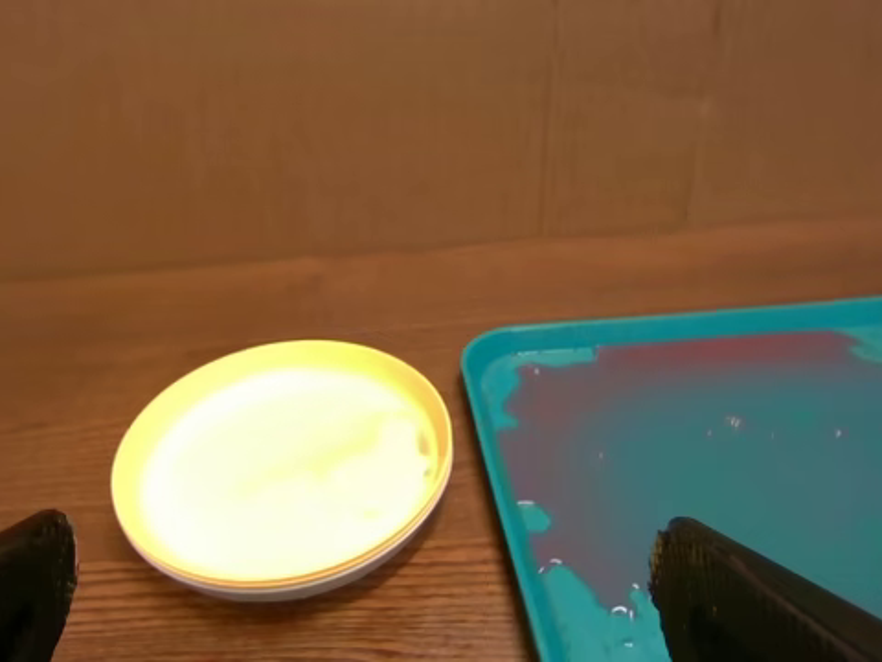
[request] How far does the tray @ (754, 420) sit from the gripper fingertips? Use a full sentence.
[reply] The Euclidean distance from the gripper fingertips to the tray @ (754, 420) is 33.8 centimeters.
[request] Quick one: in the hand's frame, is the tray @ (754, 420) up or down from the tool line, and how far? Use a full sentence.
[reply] The up/down move of the end effector in its own frame that lines it up with the tray @ (754, 420) is 12.6 centimeters down.
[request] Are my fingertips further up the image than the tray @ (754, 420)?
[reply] No.
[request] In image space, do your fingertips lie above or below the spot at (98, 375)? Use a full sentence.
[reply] The fingertips appear below the spot at (98, 375) in the photo.
